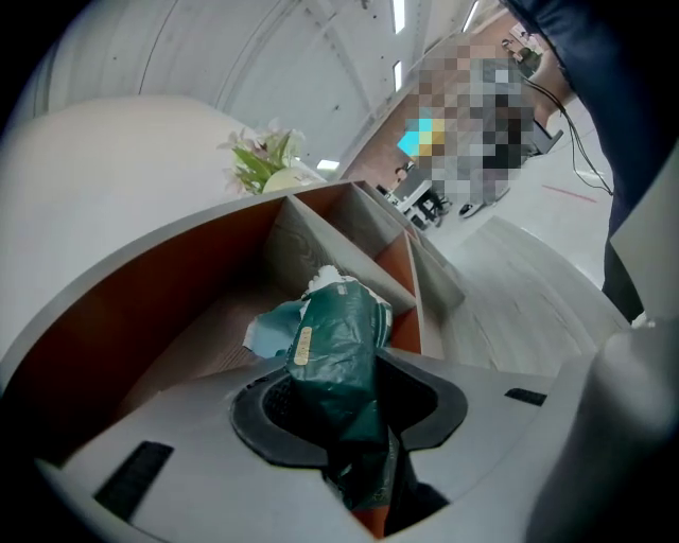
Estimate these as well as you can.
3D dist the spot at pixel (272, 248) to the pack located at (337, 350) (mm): 168
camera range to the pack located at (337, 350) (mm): 84
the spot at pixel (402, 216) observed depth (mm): 651
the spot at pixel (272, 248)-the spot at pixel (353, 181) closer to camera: spot at pixel (272, 248)
